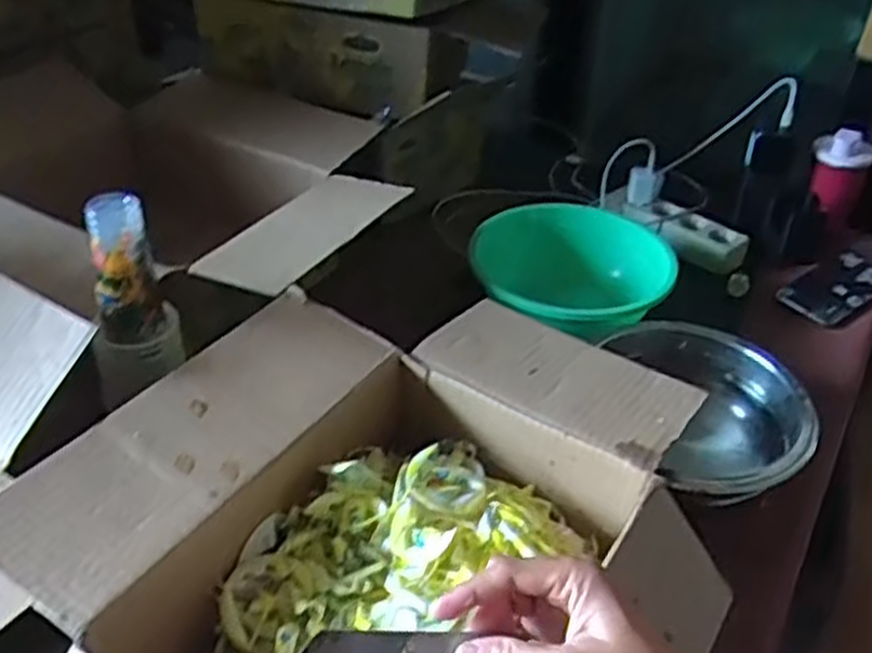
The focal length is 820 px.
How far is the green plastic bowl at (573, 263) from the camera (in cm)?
94.1
